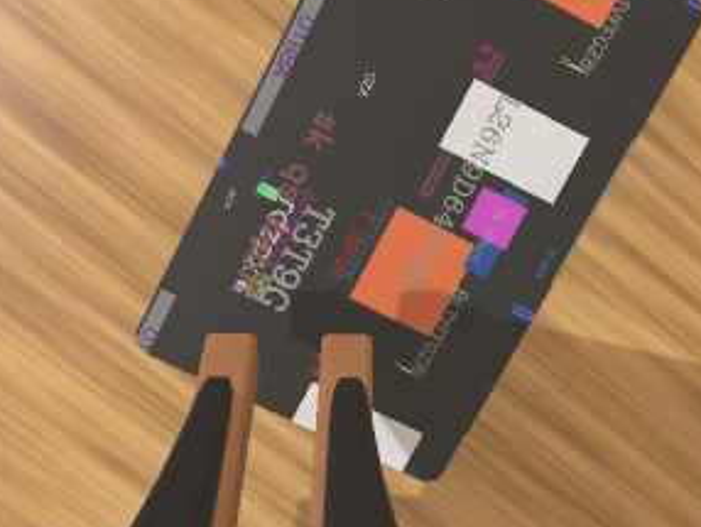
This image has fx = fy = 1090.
sensor-to-spot at pixel x=413, y=113 distance - 16.1 cm
estimated depth of the card near x=422, y=150 - 16.3 cm
range to the spot at pixel x=121, y=511 - 17.7 cm
